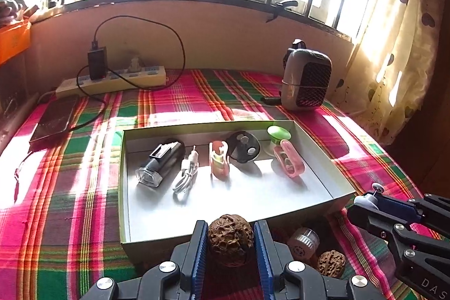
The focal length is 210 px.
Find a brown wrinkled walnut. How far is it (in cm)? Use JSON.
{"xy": [230, 243], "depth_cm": 10.6}
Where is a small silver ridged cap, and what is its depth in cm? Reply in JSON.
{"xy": [304, 242], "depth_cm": 16.9}
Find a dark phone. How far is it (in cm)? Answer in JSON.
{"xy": [54, 119], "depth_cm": 25.8}
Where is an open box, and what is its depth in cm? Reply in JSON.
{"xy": [316, 176], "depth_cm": 27.4}
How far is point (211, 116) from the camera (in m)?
0.34
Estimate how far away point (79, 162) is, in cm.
22.0
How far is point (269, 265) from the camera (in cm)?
8.2
